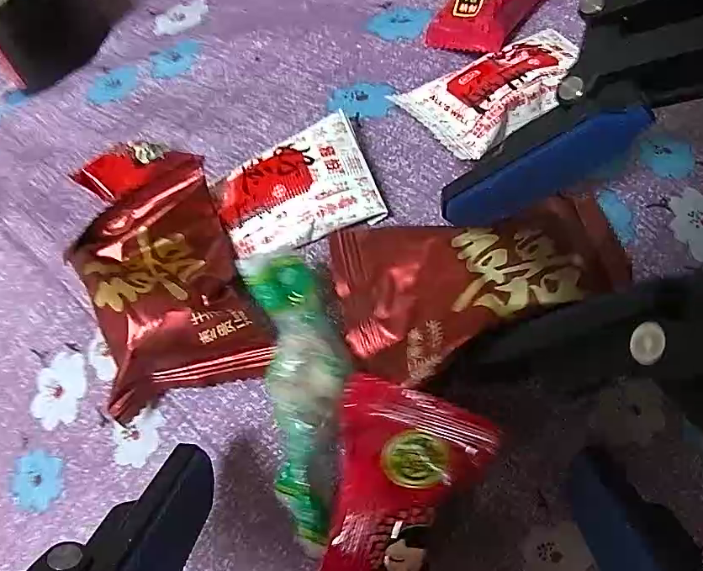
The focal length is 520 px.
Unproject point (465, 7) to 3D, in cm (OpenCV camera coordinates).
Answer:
(4.0, -10.2, 16.7)

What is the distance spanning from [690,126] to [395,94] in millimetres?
106

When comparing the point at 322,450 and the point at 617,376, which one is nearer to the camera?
the point at 617,376

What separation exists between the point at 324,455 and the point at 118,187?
0.361ft

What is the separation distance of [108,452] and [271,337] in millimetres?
62

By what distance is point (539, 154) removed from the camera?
0.369 ft

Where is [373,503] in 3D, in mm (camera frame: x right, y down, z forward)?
(4, 44, 97)

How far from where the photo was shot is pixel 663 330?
0.253ft

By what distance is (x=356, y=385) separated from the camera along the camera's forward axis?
106 mm

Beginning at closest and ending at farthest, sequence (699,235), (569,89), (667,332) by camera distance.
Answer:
(667,332), (569,89), (699,235)

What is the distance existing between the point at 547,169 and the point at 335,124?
2.67 inches

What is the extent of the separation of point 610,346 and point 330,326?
0.063m

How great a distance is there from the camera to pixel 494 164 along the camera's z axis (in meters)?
0.122

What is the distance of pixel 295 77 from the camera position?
0.183m

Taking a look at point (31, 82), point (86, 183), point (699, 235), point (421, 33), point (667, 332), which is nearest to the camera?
point (667, 332)

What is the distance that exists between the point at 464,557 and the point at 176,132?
0.170 meters

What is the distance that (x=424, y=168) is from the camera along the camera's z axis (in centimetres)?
15.5

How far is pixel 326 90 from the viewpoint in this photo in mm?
176

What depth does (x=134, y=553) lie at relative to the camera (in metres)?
0.075

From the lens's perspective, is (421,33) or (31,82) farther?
(31,82)

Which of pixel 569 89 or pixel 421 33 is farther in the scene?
pixel 421 33

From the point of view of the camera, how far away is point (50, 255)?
167 millimetres

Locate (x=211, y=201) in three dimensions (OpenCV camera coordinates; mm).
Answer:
(-42, -25, 148)
